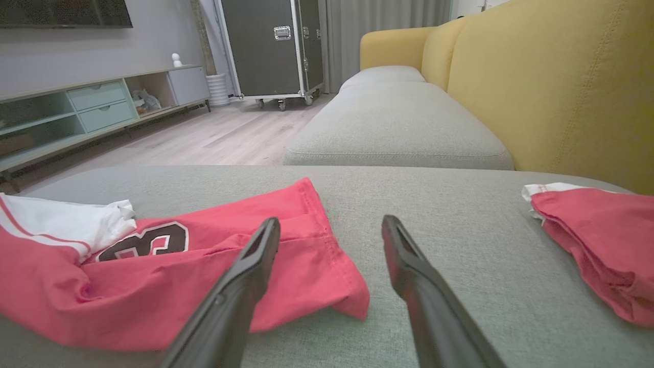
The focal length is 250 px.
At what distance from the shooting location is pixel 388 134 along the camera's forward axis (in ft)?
2.00

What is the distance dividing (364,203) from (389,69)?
2.21 m

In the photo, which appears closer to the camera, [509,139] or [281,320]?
[281,320]

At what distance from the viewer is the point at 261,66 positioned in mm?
2444

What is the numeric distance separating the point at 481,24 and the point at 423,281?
121.6 cm

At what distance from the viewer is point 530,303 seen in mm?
179

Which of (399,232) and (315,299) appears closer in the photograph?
(399,232)

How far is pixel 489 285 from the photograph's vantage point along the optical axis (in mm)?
193

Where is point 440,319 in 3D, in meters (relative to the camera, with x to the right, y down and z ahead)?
(0.028, 0.029, 0.062)

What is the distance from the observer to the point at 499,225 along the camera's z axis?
25.4cm

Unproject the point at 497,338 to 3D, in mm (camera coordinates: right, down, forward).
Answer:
(112, 88, 161)

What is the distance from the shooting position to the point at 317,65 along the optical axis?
2.92 meters

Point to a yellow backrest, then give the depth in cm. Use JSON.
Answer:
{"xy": [562, 92], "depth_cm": 44.1}

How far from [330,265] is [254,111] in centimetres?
285.5

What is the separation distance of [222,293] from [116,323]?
0.14 metres

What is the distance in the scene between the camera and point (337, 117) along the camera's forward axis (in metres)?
0.75

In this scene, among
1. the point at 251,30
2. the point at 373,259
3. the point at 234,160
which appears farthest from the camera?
the point at 251,30

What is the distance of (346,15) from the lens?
300.4cm
